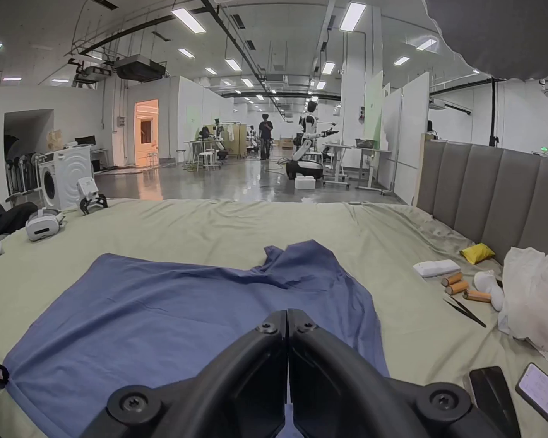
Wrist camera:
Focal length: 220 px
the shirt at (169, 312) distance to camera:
13.9 in.
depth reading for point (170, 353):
10.6 in.
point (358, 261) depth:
20.7 in.
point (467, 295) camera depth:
13.5 in.
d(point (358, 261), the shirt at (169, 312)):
17.6 in.
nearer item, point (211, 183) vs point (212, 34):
Point (211, 183).
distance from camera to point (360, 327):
12.3 in.
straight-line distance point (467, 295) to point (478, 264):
8.0 in.
